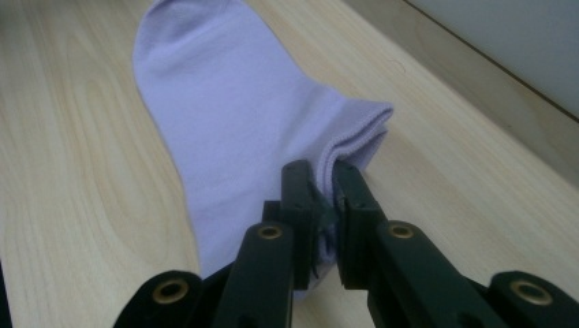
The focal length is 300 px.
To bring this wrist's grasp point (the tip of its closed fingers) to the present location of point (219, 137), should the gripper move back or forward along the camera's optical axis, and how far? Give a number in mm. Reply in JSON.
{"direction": "forward", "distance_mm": 31}

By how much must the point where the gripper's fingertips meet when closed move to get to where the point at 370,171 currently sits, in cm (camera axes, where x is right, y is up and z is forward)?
(3.0, 0.3, 2.9)

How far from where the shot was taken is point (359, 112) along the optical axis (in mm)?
110

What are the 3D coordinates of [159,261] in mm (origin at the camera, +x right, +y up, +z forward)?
(-57, -43, 130)

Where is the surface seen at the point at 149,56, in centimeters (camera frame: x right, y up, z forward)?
(-8.3, 6.4, 17.5)

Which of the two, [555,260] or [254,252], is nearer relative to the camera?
[254,252]

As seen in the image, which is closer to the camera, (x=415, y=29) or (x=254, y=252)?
(x=254, y=252)

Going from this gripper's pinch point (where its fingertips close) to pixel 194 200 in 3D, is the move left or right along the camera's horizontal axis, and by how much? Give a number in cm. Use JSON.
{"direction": "left", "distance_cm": 5.0}

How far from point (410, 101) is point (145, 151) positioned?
0.468 feet

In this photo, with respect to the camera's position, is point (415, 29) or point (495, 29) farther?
point (415, 29)

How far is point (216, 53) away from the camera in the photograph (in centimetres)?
17.1

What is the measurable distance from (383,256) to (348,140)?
50 millimetres

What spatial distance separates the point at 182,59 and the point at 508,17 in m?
0.17

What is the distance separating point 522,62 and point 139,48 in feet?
0.69

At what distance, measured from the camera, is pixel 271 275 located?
0.05 m

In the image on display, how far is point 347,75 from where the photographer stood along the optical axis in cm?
16.9

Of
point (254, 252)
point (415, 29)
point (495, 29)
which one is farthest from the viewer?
point (415, 29)

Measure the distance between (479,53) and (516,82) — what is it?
25 millimetres

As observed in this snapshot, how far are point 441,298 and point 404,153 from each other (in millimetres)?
104

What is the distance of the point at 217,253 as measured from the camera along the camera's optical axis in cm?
10.8

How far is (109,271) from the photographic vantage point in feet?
0.42

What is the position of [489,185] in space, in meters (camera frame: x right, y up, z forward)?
(0.092, -0.010, 0.135)

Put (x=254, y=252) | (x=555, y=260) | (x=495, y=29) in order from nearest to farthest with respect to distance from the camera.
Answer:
1. (x=254, y=252)
2. (x=555, y=260)
3. (x=495, y=29)

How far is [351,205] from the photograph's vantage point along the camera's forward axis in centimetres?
7.1

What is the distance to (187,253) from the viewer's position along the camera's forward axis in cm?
12.7

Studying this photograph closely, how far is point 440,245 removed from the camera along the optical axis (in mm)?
125

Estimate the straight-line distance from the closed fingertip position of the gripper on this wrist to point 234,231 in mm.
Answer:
35
